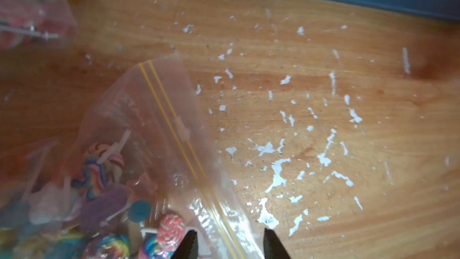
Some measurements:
Tell me how far the end effector's fingertips are from the ziploc bag at (100,209).
=> about 9.1 cm
If the gripper moves 13 cm in the direction it points, is it still short of the yellow zip strip at (141,65), or not? Reply YES or NO.
=> NO
how far should the hand go to the side and up or down to be in front of the yellow zip strip at (141,65)
=> left by 6.5 cm / up by 7.3 cm
